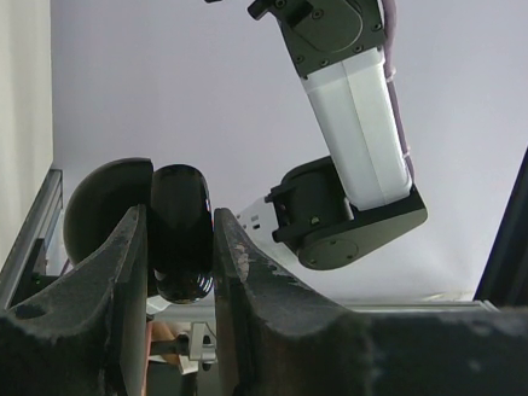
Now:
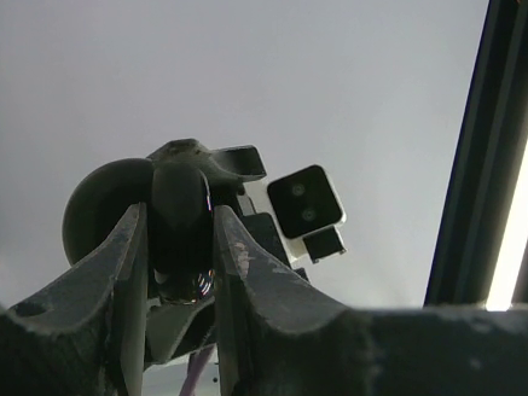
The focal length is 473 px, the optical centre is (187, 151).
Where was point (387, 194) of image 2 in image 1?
[459, 150]
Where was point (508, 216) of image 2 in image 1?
out of view
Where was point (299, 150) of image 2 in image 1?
hidden
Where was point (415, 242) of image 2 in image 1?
[483, 203]
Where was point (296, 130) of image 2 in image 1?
hidden
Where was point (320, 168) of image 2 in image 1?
moved
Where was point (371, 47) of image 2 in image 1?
out of view
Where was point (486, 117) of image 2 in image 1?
out of view
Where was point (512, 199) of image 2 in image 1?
out of view
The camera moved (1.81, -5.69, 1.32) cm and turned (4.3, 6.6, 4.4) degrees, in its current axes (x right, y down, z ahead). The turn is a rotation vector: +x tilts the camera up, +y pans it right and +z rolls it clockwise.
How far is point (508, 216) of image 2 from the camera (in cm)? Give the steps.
Match in image 1: out of view, so can't triangulate
Estimated depth ≈ 218.1 cm
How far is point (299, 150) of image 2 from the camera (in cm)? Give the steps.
Match in image 1: hidden, so can't triangulate
Estimated depth ≈ 88.1 cm
